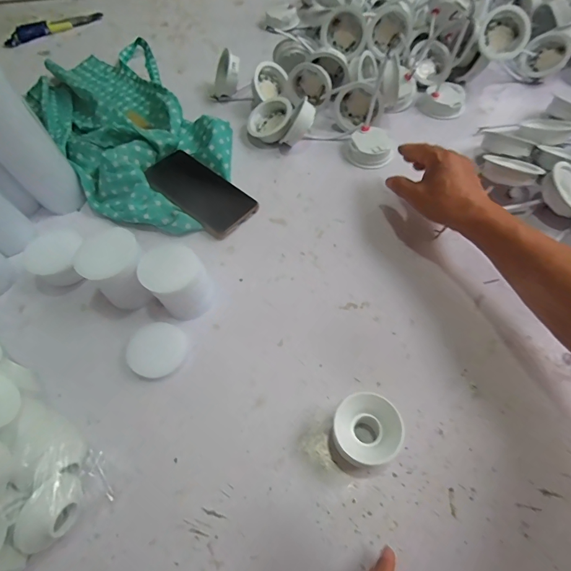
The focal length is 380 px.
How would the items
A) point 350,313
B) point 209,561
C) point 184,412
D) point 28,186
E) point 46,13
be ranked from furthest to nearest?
1. point 46,13
2. point 28,186
3. point 350,313
4. point 184,412
5. point 209,561

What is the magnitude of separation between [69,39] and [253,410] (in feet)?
2.684

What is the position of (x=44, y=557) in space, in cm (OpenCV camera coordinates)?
(-20.2, 22.7, 31.6)

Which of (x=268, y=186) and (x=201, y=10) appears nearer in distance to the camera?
(x=268, y=186)

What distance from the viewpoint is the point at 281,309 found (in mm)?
430

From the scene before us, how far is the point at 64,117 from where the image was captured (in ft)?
1.953

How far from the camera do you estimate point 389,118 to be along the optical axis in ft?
1.941

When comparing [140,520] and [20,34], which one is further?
[20,34]

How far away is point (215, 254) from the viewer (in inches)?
18.45

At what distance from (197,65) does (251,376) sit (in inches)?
23.51

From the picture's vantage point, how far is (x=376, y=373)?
0.391 meters

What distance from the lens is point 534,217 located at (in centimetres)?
48.7

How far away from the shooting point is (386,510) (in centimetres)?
32.5

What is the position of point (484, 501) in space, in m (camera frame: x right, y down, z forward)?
(0.172, 0.187, 0.327)

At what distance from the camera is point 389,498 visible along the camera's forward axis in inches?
12.98

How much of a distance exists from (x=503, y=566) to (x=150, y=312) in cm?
40.7

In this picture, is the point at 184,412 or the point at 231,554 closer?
the point at 231,554

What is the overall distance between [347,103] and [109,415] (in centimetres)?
52.5

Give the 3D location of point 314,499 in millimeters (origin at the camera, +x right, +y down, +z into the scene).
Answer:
(26, 188, 332)

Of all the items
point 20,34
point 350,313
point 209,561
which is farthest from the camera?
point 20,34

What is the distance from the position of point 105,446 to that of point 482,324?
40.5 centimetres

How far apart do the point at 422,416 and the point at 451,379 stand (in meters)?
0.050

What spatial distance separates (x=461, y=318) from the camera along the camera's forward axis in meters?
0.417
